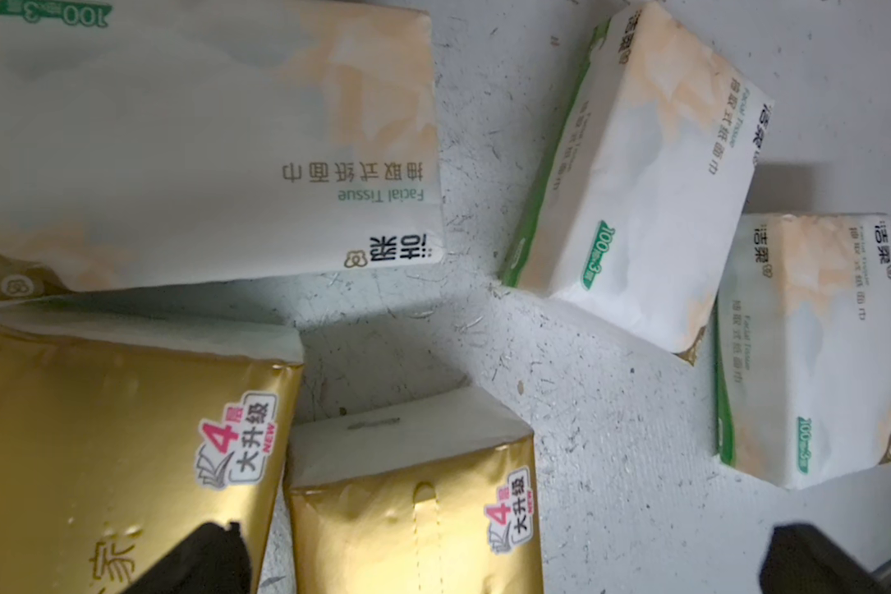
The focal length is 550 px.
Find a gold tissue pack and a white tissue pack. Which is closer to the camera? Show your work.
Gold tissue pack: pixel (408, 482), depth: about 17.8 cm
White tissue pack: pixel (644, 181), depth: about 23.5 cm
Compare the depths: 17.8 < 23.5
Closer to the camera: gold tissue pack
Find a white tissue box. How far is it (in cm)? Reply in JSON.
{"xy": [206, 133], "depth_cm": 16.7}
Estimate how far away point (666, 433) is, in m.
0.31
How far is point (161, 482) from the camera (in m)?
0.15
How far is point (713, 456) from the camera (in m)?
0.33
